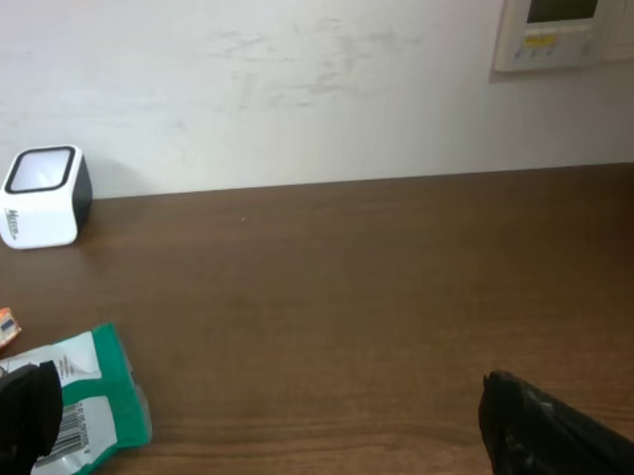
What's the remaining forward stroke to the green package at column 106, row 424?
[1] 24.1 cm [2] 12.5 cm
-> [2] 12.5 cm
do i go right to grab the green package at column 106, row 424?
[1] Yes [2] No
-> [2] No
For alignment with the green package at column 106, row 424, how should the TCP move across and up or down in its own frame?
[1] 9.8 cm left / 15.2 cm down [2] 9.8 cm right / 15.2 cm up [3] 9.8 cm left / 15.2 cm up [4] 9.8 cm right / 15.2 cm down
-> [1] 9.8 cm left / 15.2 cm down
